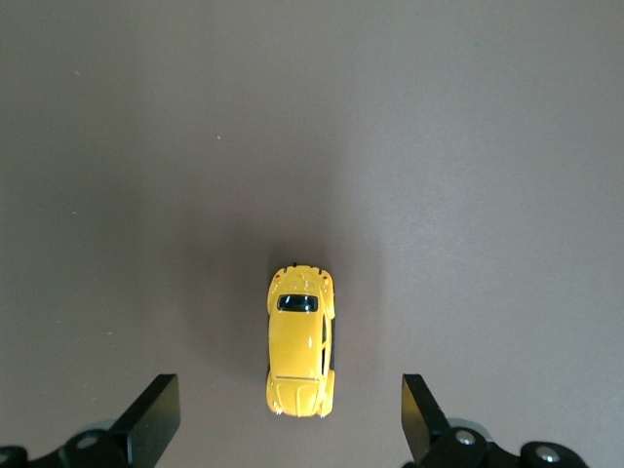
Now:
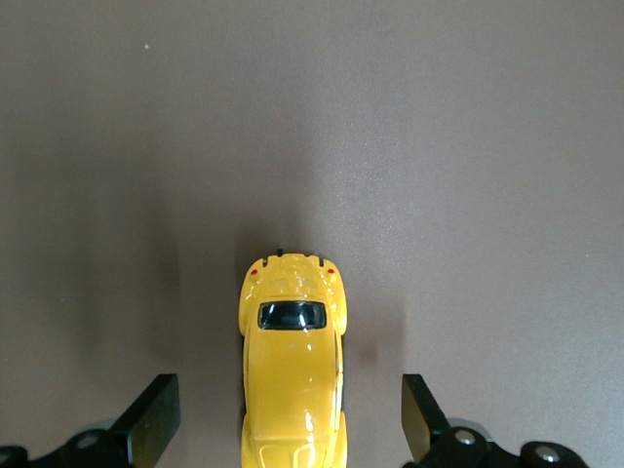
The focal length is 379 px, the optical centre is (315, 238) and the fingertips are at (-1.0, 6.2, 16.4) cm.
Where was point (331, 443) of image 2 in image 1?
[321, 385]
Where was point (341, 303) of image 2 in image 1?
[330, 298]
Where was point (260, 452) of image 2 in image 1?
[277, 388]
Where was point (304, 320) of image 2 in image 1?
[306, 307]
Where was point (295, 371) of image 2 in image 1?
[299, 338]
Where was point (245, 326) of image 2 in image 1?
[270, 309]
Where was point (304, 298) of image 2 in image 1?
[306, 293]
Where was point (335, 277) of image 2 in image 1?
[328, 281]
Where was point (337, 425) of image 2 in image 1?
[326, 375]
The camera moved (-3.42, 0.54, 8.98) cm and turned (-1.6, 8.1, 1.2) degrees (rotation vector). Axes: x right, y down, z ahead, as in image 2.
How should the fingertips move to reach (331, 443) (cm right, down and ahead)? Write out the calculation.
Match in image 1: (321, 385)
Lens distortion: small
Without the rotation = (321, 385) rotated by (1.6, -8.1, -1.2) degrees = (270, 374)
Parallax in y = 374 - 443 = -69 px
Pixels from centre = 374 - 238 = 136 px
Depth = (focal length * move down - pixels from centre * move ahead) / parallax = (379 * 0.54 - 136 * 8.98) / (-69) = (204.66 - 1221.28) / (-69) = -1016.62 / (-69) = 14.7 cm
Right of the camera = (x - centre x) * depth / focal length = (331 - 315) * 14.7 / 379 = 0.6 cm
Down from the camera = (y - centre y) * depth / focal length = (443 - 238) * 14.7 / 379 = 8.0 cm
From the fingertips = (right, down, depth) - fingertips = (0.6, 8.0, 14.7) - (-1.0, 6.2, 16.4) = (1.6, 1.8, -1.7) cm
Would closing now pinch that exact spot? maybe
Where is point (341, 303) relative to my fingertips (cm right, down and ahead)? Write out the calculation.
Match in image 1: (330, 298)
Lens distortion: small
Without the rotation = (330, 298) rotated by (1.6, -8.1, -1.2) degrees = (277, 288)
Parallax in x = 277 - 341 = -64 px
Pixels from centre = 277 - 315 = -38 px
Depth = (focal length * move right - pixels from centre * move ahead) / parallax = (379 * (-3.42) - (-38) * 8.98) / (-64) = (-1296.18 - (-341.24)) / (-64) = -954.94 / (-64) = 14.9 cm
Right of the camera = (x - centre x) * depth / focal length = (341 - 315) * 14.9 / 379 = 1.0 cm
Down from the camera = (y - centre y) * depth / focal length = (303 - 238) * 14.9 / 379 = 2.6 cm
From the fingertips = (right, down, depth) - fingertips = (1.0, 2.6, 14.9) - (-1.0, 6.2, 16.4) = (2.0, -3.6, -1.5) cm
Would closing now pinch that exact spot? no
